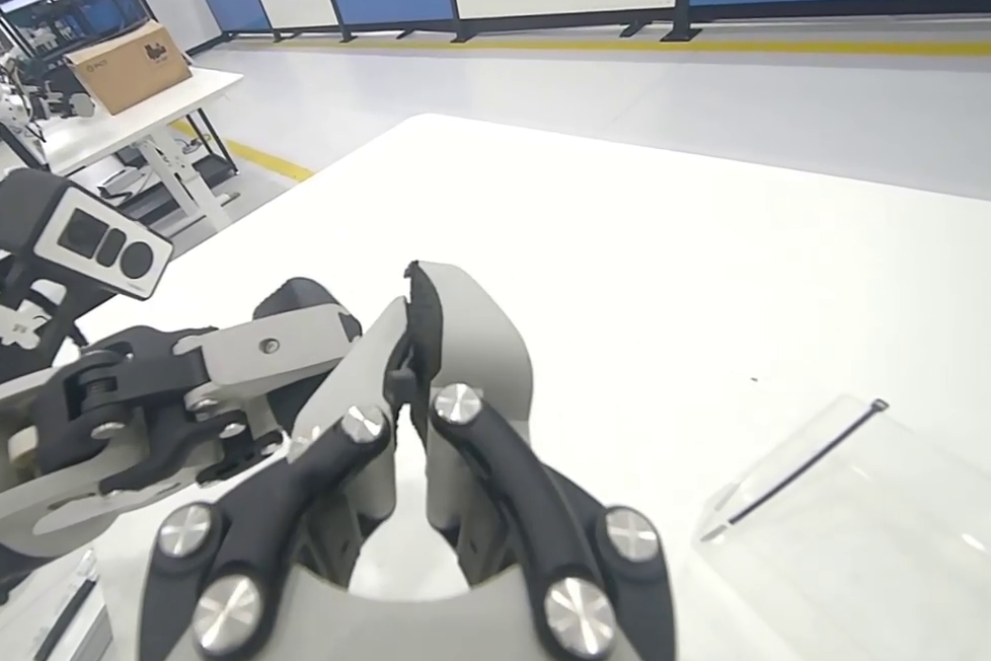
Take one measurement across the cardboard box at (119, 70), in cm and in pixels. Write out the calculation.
Actual span ≈ 30.2 cm
Edge pixels: (85, 87), (175, 44)
Span in the image = √((175 − 85)² + (87 − 44)²) = 100 px
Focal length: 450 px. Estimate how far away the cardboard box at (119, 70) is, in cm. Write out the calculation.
Distance from the camera = focal length × actual span / span in the image = 450 × 30.2 / 100 = 135.9 cm
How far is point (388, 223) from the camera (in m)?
0.495
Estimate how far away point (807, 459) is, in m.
0.230
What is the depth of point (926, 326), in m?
0.264
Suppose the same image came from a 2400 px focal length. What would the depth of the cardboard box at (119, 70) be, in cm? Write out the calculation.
Distance from the camera = focal length × actual span / span in the image = 2400 × 30.2 / 100 = 724.8 cm
